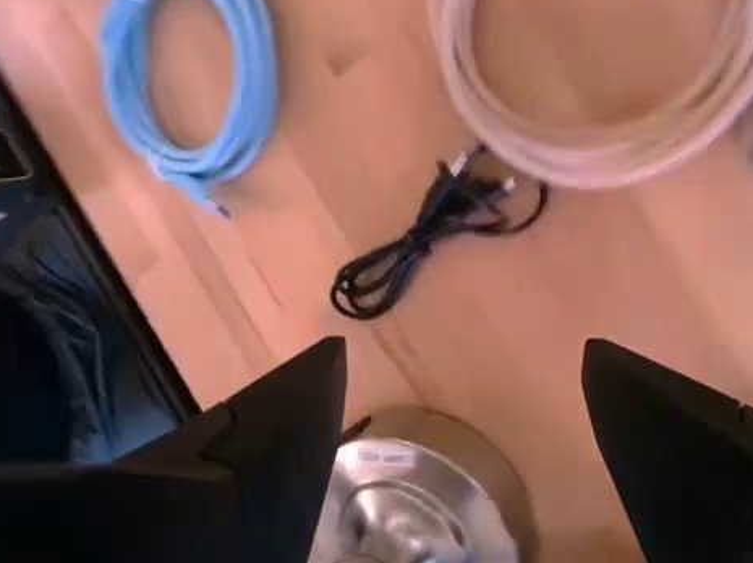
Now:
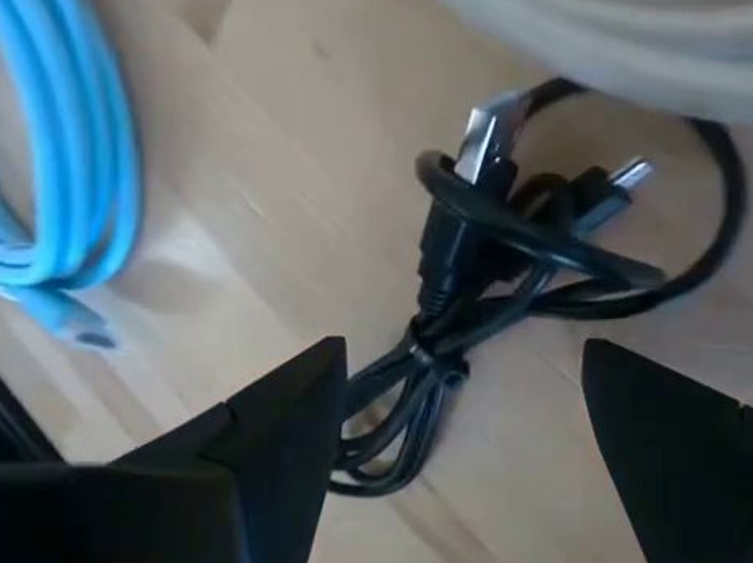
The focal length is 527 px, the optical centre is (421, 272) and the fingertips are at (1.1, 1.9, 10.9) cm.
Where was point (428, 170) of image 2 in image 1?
[441, 166]
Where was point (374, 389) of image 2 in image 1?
[386, 256]
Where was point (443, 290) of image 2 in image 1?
[430, 214]
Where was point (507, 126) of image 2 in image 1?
[466, 157]
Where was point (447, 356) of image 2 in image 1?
[423, 244]
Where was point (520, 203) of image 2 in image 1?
[470, 186]
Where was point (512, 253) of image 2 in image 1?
[460, 203]
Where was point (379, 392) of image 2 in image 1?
[382, 260]
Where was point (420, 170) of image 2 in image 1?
[437, 165]
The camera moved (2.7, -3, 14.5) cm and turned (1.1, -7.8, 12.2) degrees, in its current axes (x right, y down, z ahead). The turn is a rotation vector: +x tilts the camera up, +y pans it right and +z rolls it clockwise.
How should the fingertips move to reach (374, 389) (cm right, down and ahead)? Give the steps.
Match in image 1: (386, 256)
Lens distortion: small
Corrected for the turn = (386, 256) rotated by (-1.1, 7.8, -12.2) degrees = (456, 266)
Parallax in y = 266 - 389 = -123 px
Pixels from centre = 266 - 272 = -6 px
Depth = (focal length * move down - pixels from centre * move ahead) / parallax = (527 * (-3) - (-6) * 14.5) / (-123) = (-1581 - (-87)) / (-123) = -1494 / (-123) = 12.1 cm
Right of the camera = (x - centre x) * depth / focal length = (374 - 421) * 12.1 / 527 = -1.1 cm
Down from the camera = (y - centre y) * depth / focal length = (389 - 272) * 12.1 / 527 = 2.7 cm
Offset = (right, down, depth) - fingertips = (-1.1, 2.7, 12.1) - (1.1, 1.9, 10.9) = (-2.2, 0.8, 1.2) cm
Between the fingers? maybe
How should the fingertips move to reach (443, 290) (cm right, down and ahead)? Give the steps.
Match in image 1: (430, 214)
Lens distortion: small
Corrected for the turn = (430, 214) rotated by (-1.1, 7.8, -12.2) degrees = (490, 215)
Parallax in y = 215 - 290 = -75 px
Pixels from centre = 215 - 272 = -57 px
Depth = (focal length * move down - pixels from centre * move ahead) / parallax = (527 * (-3) - (-57) * 14.5) / (-75) = (-1581 - (-826.5)) / (-75) = -754.5 / (-75) = 10.1 cm
Right of the camera = (x - centre x) * depth / focal length = (443 - 421) * 10.1 / 527 = 0.4 cm
Down from the camera = (y - centre y) * depth / focal length = (290 - 272) * 10.1 / 527 = 0.3 cm
Offset = (right, down, depth) - fingertips = (0.4, 0.3, 10.1) - (1.1, 1.9, 10.9) = (-0.7, -1.6, -0.8) cm
Between the fingers? maybe
